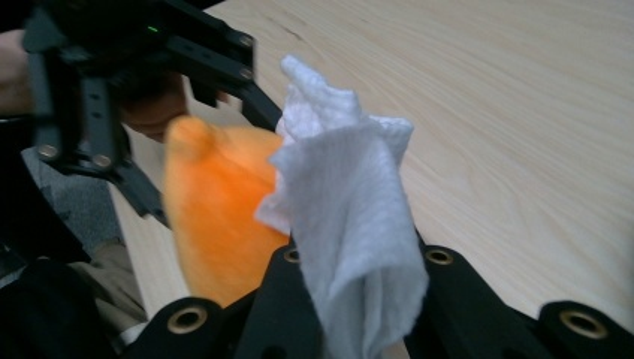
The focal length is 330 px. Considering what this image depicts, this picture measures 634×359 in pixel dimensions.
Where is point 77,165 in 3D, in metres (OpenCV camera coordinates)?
(-0.110, -0.006, 0.149)

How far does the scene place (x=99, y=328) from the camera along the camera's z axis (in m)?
0.285

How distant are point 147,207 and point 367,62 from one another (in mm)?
288

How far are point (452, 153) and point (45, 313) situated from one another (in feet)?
1.176

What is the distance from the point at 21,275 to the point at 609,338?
45.3 centimetres

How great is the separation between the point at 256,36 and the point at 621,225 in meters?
0.416

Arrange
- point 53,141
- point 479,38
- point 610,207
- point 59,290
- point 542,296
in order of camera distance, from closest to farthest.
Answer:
point 53,141
point 542,296
point 610,207
point 59,290
point 479,38

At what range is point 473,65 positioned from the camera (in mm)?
326

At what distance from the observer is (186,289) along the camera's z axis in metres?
0.224

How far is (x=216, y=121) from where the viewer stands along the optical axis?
1.097 feet

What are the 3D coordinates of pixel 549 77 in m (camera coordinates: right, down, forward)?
(0.216, -0.095, 0.298)

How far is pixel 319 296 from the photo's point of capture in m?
0.061

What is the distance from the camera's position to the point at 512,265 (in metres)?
0.201

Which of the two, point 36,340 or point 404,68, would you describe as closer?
point 36,340

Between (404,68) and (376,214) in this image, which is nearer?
(376,214)

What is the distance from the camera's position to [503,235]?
0.214 metres

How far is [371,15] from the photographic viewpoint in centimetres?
41.9

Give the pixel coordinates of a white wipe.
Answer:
[347, 225]
